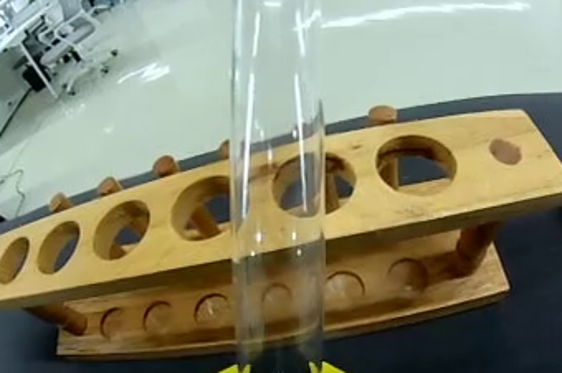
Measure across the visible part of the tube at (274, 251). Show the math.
Physical size ≈ 2.0 cm
Edge pixels: (233, 252), (322, 251)
Apparent size = sqrt((322 - 233)^2 + (252 - 251)^2) = 89 px
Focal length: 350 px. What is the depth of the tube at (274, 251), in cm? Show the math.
Depth = focal length * physical size / apparent size = 350 * 2.0 / 89 = 7.9 cm
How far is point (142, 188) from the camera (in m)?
0.105
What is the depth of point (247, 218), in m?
0.078
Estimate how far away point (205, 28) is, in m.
2.237
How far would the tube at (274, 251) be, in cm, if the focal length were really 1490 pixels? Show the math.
Depth = focal length * physical size / apparent size = 1490 * 2.0 / 89 = 33.5 cm
